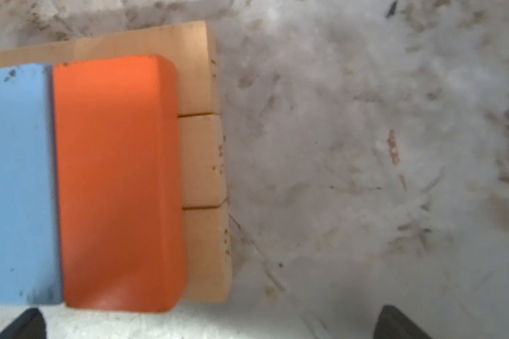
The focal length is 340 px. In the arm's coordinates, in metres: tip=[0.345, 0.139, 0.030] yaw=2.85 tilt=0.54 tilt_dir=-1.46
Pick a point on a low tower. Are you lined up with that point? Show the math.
Low tower: pixel (71, 179)
Where the gripper would land: (218, 300)
Offset right in the image: about -0.032 m
Offset up in the image: about 0.040 m
Image right, in the arm's axes = (cos(yaw), sin(yaw)) = (cos(2.85), sin(2.85)) = (-0.958, 0.287)
Image up, in the arm's axes = (-sin(yaw), cos(yaw)) = (-0.287, -0.958)
Move = offset right * image right + offset up * image up = -0.032 * (-0.958, 0.287) + 0.040 * (-0.287, -0.958) = (0.019, -0.048) m
Target = tip + move = (0.345, 0.139) + (0.019, -0.048) = (0.364, 0.091) m
Distance to move = sqrt(0.019^2 + (-0.048)^2) = 0.052 m
Lined up (within 0.02 m)? 0.052 >= 0.02, so no
